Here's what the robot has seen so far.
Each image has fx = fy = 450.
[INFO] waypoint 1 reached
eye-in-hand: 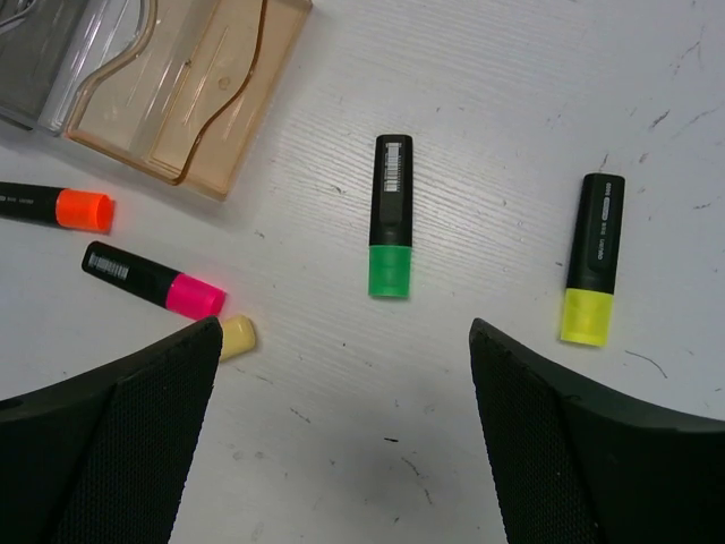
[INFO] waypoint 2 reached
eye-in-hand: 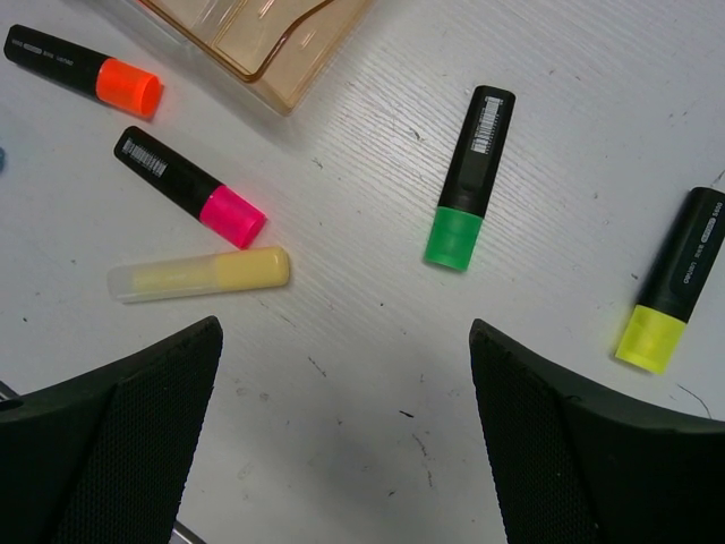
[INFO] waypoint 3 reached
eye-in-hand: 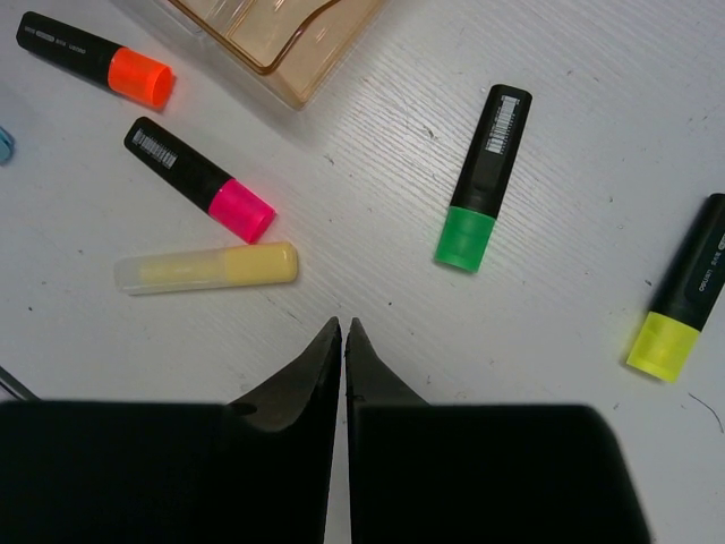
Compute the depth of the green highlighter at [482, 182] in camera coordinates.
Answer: approx. 245 millimeters
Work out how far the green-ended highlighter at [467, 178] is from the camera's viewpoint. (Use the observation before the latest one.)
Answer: approx. 249 millimeters
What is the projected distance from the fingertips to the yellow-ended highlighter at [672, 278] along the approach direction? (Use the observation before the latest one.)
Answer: approx. 71 millimeters
